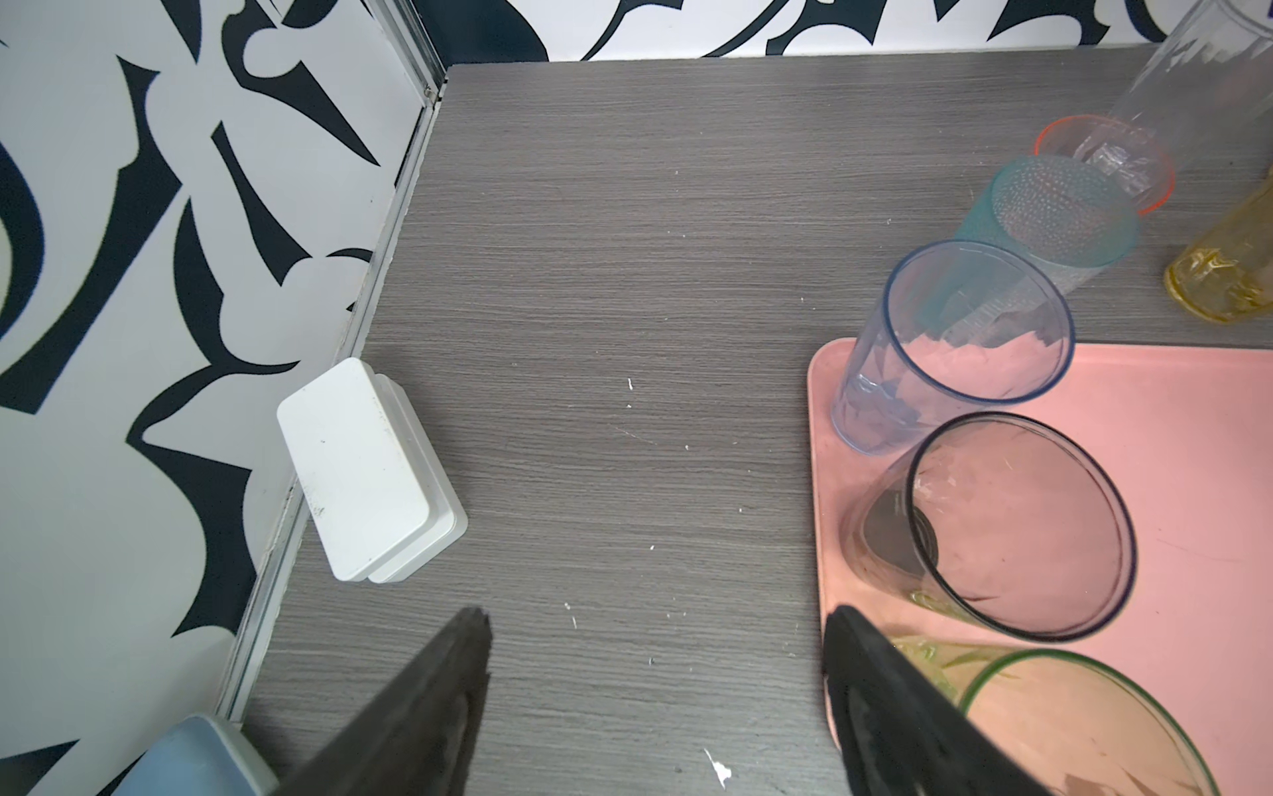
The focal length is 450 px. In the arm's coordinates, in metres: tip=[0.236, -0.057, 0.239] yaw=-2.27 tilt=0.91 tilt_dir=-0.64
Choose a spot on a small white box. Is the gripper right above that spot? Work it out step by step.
Small white box: at (382, 499)
Spot straight below the gripper: (673, 614)
Offset right in the picture: about -0.187 m
Offset up in the picture: about 0.065 m
Picture right, in the arm's axes = (cos(yaw), sin(yaw)) = (cos(-2.27), sin(-2.27)) = (-0.644, -0.765)
Picture up, in the arm's axes = (-sin(yaw), cos(yaw)) = (0.765, -0.644)
Move = offset right * picture right + offset up * picture up = -0.187 * (-0.644, -0.765) + 0.065 * (0.765, -0.644) = (0.170, 0.101) m
Target = tip + move = (0.236, -0.057) + (0.170, 0.101) = (0.406, 0.044) m
Length of the move = sqrt(0.170^2 + 0.101^2) = 0.198 m
Lined up (within 0.02 m)? 0.198 >= 0.02, so no
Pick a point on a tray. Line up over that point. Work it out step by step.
Tray: at (1169, 412)
Spot straight below the gripper: (673, 614)
Offset right in the picture: about 0.364 m
Offset up in the picture: about 0.120 m
Picture right, in the arm's axes = (cos(yaw), sin(yaw)) = (cos(-2.27), sin(-2.27)) = (-0.644, -0.765)
Picture up, in the arm's axes = (-sin(yaw), cos(yaw)) = (0.765, -0.644)
Move = offset right * picture right + offset up * picture up = 0.364 * (-0.644, -0.765) + 0.120 * (0.765, -0.644) = (-0.143, -0.356) m
Target = tip + move = (0.236, -0.057) + (-0.143, -0.356) = (0.093, -0.413) m
Length of the move = sqrt((-0.143)^2 + (-0.356)^2) = 0.384 m
Already lined up (within 0.02 m)? 0.384 >= 0.02, so no
